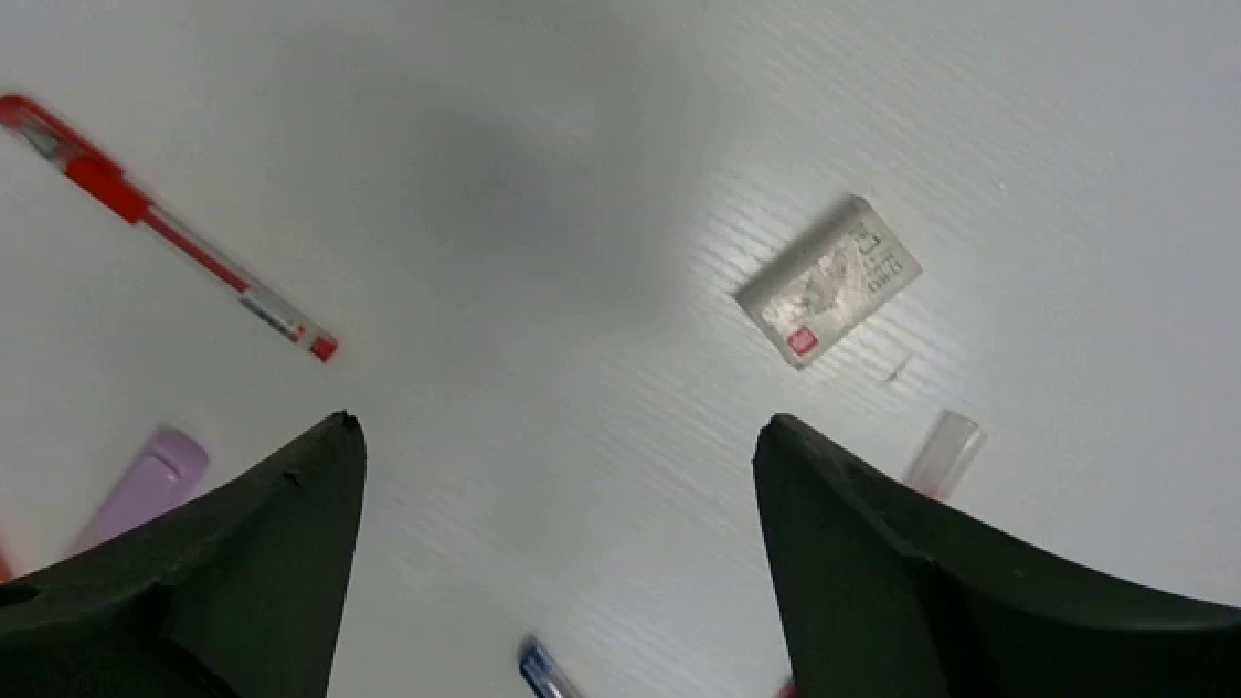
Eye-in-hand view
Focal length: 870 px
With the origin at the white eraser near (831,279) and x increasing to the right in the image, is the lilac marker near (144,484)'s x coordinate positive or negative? negative
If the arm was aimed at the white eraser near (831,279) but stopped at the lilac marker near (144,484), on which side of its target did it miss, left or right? left
